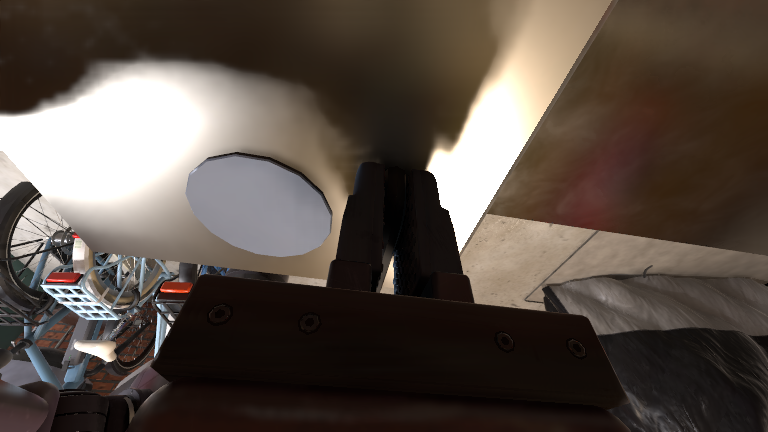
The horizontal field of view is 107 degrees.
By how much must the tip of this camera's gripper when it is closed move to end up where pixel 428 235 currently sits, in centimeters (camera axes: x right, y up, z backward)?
(1.2, -1.4, 3.9)

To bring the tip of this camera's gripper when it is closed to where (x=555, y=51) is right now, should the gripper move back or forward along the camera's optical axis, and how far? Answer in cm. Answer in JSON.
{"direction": "back", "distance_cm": 4.0}

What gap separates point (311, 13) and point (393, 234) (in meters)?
0.078

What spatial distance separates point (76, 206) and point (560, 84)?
22.6cm

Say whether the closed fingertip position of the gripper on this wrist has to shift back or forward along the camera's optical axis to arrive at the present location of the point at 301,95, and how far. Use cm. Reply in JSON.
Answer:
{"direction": "back", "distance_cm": 2.8}

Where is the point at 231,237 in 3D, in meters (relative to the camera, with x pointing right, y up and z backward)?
(-0.083, -0.012, -0.156)

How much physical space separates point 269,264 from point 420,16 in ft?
0.501

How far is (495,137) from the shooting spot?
4.43 inches

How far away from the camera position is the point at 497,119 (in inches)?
4.22

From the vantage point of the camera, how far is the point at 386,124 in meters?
0.110

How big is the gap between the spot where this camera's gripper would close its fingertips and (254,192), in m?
0.062

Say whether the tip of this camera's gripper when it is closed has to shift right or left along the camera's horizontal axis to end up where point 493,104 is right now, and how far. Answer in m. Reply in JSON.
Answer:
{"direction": "right", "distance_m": 0.037}

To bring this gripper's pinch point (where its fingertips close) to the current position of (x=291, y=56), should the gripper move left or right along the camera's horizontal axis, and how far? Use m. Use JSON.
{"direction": "left", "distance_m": 0.033}

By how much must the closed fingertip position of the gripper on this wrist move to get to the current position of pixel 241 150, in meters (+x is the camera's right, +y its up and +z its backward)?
(-0.062, 0.020, 0.011)

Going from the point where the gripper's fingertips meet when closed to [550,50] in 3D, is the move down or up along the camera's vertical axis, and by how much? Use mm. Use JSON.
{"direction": "up", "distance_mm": 44}

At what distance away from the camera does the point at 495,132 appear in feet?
0.364

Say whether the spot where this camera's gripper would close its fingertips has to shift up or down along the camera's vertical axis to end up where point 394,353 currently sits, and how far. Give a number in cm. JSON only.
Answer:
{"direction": "down", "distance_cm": 3.6}

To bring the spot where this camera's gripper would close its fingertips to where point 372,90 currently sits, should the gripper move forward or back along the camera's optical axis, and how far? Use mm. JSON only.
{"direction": "back", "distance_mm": 30}

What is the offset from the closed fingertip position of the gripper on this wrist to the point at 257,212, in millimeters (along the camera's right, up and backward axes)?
(-65, -6, -11)

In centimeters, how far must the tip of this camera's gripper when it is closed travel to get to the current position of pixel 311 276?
8.8
